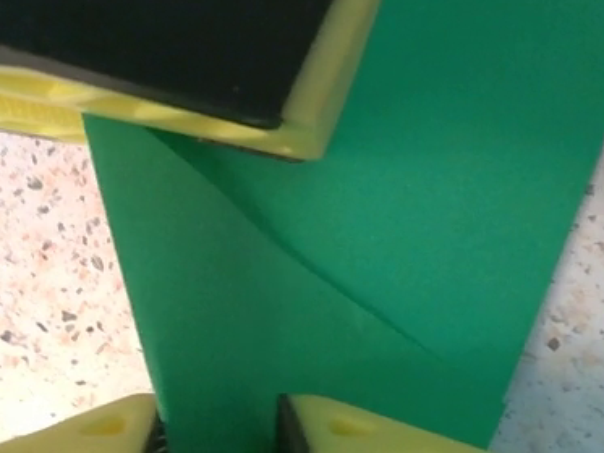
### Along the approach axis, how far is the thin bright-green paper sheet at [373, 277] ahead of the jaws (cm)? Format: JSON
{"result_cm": 3.3}

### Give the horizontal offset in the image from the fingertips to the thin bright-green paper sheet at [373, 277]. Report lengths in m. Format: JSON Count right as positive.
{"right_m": 0.028}

